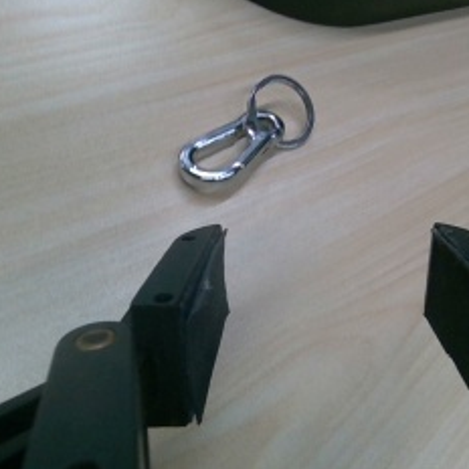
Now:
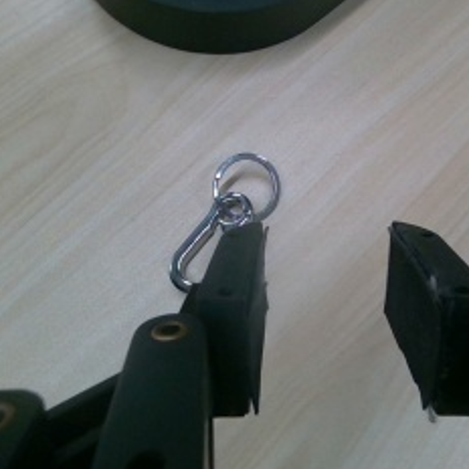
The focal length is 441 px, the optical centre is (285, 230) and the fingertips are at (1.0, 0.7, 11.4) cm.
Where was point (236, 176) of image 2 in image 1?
[271, 104]
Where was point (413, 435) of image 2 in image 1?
[419, 420]
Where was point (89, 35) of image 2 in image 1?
out of view
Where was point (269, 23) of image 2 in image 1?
[323, 1]
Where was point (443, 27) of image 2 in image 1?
out of view
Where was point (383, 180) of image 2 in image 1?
[408, 160]
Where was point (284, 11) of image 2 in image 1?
out of view
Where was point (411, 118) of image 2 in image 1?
[437, 122]
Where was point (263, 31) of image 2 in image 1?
[316, 5]
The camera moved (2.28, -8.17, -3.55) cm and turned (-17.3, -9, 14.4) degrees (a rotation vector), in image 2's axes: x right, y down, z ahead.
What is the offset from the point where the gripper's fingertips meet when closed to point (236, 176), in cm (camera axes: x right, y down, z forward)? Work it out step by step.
In image 1: (271, 104)
Lens distortion: small
With the camera's turn undone = (271, 104) rotated by (17.3, 9, -14.4) degrees = (289, -58)
Parallax in y = -58 - 176 = -234 px
Pixels from centre = -58 - 230 = -288 px
Depth = (focal length · move down - pixels from centre · move ahead) / parallax = (441 · (-8.17) - (-288) · (-3.55)) / (-234) = (-3602.97 - 1022.4) / (-234) = -4625.37 / (-234) = 19.8 cm
Right of the camera = (x - centre x) · depth / focal length = (236 - 285) · 19.8 / 441 = -2.2 cm
Down from the camera = (y - centre y) · depth / focal length = (176 - 230) · 19.8 / 441 = -2.4 cm
From the fingertips = (right, down, depth) - fingertips = (-2.2, -2.4, 19.8) - (1.0, 0.7, 11.4) = (-3.2, -3.1, 8.4) cm
Would the fingertips close on that exact spot? no
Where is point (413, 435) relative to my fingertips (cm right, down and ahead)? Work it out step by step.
In image 1: (419, 420)
Lens distortion: small
With the camera's turn undone = (419, 420) rotated by (17.3, 9, -14.4) degrees = (514, 238)
Parallax in y = 238 - 435 = -197 px
Pixels from centre = 238 - 230 = 8 px
Depth = (focal length · move down - pixels from centre · move ahead) / parallax = (441 · (-8.17) - 8 · (-3.55)) / (-197) = (-3602.97 - (-28.4)) / (-197) = -3574.57 / (-197) = 18.1 cm
Right of the camera = (x - centre x) · depth / focal length = (413 - 285) · 18.1 / 441 = 5.3 cm
Down from the camera = (y - centre y) · depth / focal length = (435 - 230) · 18.1 / 441 = 8.4 cm
From the fingertips = (right, down, depth) - fingertips = (5.3, 8.4, 18.1) - (1.0, 0.7, 11.4) = (4.3, 7.7, 6.7) cm
Would the fingertips close on that exact spot? no
